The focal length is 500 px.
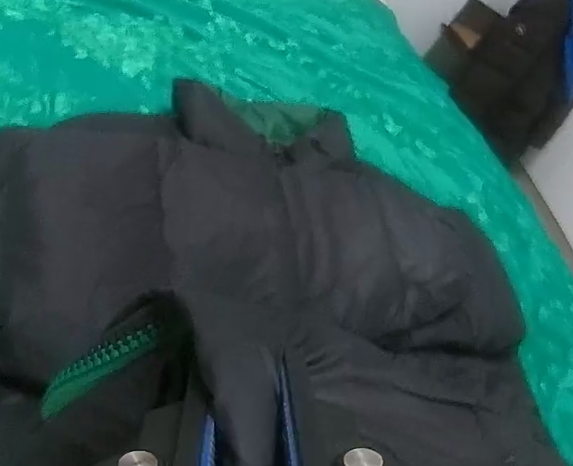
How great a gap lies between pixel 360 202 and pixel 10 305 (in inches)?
12.80

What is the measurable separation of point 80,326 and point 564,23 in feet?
6.94

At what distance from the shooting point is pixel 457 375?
1.493 feet

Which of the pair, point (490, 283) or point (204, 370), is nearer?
point (204, 370)

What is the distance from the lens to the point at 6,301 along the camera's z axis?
0.835 feet

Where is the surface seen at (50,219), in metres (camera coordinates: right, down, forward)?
(-0.150, -0.009, 0.296)

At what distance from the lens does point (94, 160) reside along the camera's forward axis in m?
0.34

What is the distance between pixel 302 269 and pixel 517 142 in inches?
78.11

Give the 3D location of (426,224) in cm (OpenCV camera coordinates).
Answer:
(14.7, -0.9, 51.1)

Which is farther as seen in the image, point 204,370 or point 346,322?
point 346,322

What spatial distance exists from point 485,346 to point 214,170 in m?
0.33

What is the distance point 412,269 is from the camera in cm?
45.5

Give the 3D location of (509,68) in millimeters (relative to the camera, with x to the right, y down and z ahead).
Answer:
(911, -658, 1821)

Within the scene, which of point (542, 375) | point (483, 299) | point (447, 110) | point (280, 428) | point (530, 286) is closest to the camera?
point (280, 428)

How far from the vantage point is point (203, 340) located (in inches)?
3.85

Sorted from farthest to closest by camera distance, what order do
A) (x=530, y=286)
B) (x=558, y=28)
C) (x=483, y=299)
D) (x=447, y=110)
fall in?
(x=558, y=28) → (x=447, y=110) → (x=530, y=286) → (x=483, y=299)

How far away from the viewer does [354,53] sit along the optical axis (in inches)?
36.31

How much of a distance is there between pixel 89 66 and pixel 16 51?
0.280 feet

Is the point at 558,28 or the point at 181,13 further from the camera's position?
the point at 558,28

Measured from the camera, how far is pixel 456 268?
491mm

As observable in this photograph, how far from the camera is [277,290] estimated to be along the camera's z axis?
0.37 meters

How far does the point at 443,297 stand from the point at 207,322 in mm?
400

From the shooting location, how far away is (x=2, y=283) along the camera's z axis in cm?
27.1
